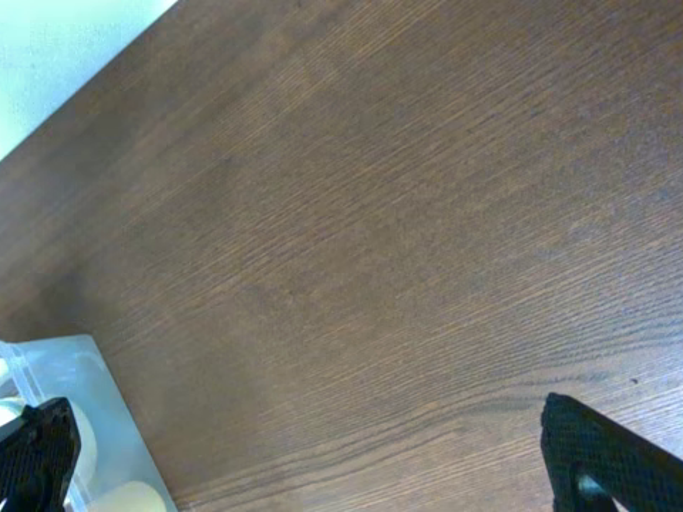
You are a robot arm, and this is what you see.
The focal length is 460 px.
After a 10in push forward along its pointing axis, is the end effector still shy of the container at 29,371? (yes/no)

No.

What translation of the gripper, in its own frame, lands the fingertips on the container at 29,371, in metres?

left 0.212 / down 0.161 / forward 0.214

